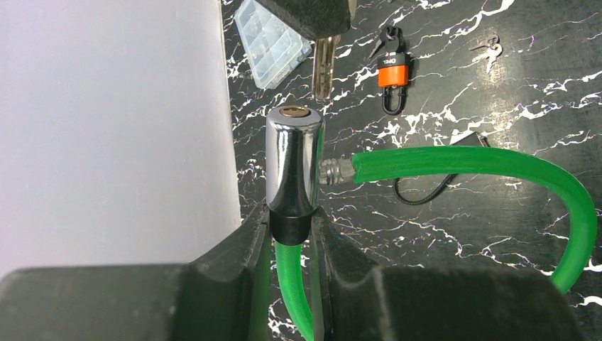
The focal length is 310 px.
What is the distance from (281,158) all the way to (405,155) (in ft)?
0.17

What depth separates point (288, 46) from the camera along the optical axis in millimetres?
577

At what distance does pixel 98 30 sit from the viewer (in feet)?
2.02

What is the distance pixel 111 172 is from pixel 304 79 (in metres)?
0.42

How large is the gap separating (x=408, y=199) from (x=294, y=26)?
0.40 metres

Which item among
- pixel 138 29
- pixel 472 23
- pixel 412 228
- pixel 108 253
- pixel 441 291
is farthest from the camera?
pixel 138 29

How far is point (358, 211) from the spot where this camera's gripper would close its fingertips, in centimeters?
38.0

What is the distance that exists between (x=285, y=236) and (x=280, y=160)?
1.34 inches

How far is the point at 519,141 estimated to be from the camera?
13.82 inches

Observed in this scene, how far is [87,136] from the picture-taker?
0.58 metres

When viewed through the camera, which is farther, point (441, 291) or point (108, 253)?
point (108, 253)

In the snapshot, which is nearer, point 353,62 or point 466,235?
point 466,235

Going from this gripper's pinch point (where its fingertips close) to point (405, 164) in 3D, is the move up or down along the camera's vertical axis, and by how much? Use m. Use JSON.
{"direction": "up", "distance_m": 0.021}

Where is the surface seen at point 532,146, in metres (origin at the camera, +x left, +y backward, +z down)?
(-0.268, -0.342, -0.030)

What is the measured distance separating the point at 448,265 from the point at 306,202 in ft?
1.22

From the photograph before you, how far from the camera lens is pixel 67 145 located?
555 mm

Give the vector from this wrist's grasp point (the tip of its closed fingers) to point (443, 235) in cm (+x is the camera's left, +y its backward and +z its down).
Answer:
(-20.3, -26.5, 6.6)

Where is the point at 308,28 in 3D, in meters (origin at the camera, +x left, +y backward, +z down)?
(-0.004, -0.096, -0.045)

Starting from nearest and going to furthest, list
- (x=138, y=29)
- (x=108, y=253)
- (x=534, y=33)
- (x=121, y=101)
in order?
(x=534, y=33)
(x=108, y=253)
(x=121, y=101)
(x=138, y=29)

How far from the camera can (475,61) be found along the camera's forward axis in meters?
0.38

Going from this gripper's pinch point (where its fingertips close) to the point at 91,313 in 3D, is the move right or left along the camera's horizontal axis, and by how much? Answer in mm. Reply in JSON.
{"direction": "left", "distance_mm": 18}

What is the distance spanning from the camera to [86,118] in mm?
581

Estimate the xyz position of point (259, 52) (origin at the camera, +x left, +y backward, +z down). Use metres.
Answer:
(0.074, -0.634, -0.250)

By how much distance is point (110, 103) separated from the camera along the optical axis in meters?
0.61

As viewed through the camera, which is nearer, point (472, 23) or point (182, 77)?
point (472, 23)

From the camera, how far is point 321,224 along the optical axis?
11.2cm

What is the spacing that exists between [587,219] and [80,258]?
676 millimetres
